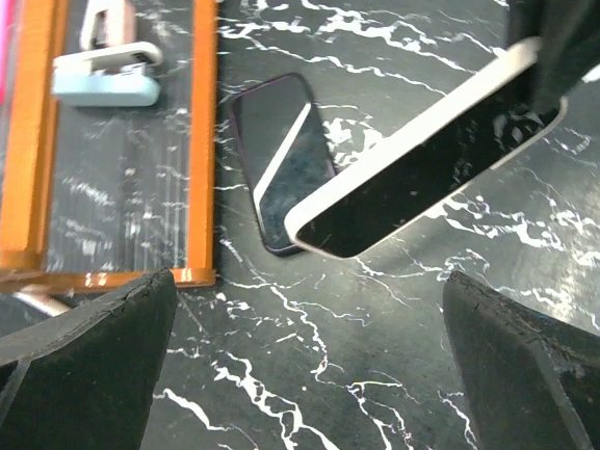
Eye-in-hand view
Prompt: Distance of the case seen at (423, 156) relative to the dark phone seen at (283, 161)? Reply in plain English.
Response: As the crow flies, the dark phone seen at (283, 161) to the case seen at (423, 156) is 182 millimeters.

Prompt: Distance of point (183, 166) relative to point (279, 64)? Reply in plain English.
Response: As the crow flies, point (279, 64) to point (183, 166) is 127 millimeters.

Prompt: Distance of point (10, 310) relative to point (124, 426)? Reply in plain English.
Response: As the crow flies, point (124, 426) to point (10, 310) is 403 millimeters.

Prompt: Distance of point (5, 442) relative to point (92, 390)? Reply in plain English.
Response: As the crow flies, point (92, 390) to point (5, 442) is 25 millimeters.

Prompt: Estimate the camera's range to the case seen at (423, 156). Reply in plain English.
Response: From the viewpoint of this photo, the case seen at (423, 156) is 209 millimeters away.

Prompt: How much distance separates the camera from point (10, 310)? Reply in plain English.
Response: From the lens, point (10, 310) is about 436 millimeters away.

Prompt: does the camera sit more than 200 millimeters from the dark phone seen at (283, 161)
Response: yes

